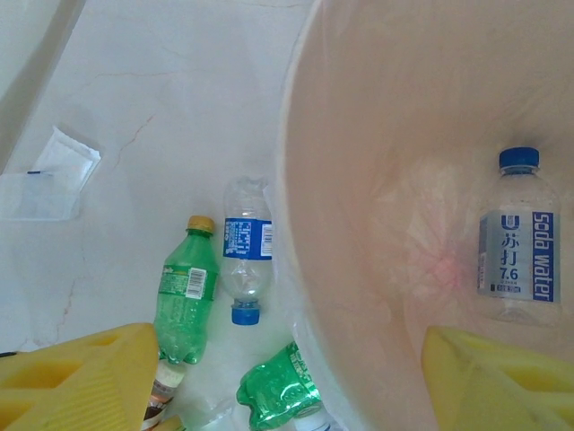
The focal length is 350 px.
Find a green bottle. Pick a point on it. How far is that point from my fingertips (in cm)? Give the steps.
Where the fingertips would meet: pixel (290, 341), depth ~ 9.4 cm
Green bottle: pixel (190, 268), depth ~ 37.4 cm
Forward = object depth - fingertip depth = 37.4 - 9.4 = 28.0 cm
Right of the fingertips ~ -10.2 cm
Down from the fingertips ~ 2.3 cm
Total distance = sqrt(forward**2 + right**2 + down**2) = sqrt(28.0**2 + (-10.2)**2 + 2.3**2) = 29.9 cm
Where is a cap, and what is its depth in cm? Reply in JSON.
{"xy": [518, 156], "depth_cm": 28.2}
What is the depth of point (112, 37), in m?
0.530
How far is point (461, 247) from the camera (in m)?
0.347
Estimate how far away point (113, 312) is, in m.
0.445
